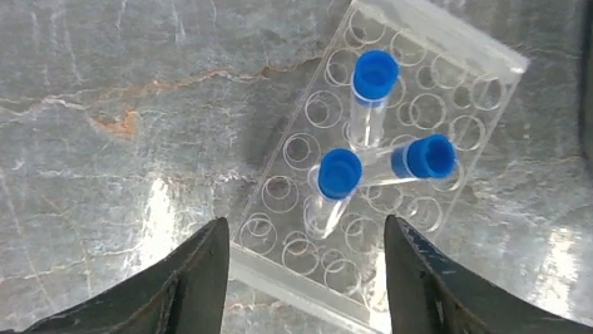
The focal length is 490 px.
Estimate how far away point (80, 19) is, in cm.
21.4
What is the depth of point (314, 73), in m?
0.226
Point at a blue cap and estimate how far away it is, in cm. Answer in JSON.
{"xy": [340, 167], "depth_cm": 14.4}
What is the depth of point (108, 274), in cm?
22.2
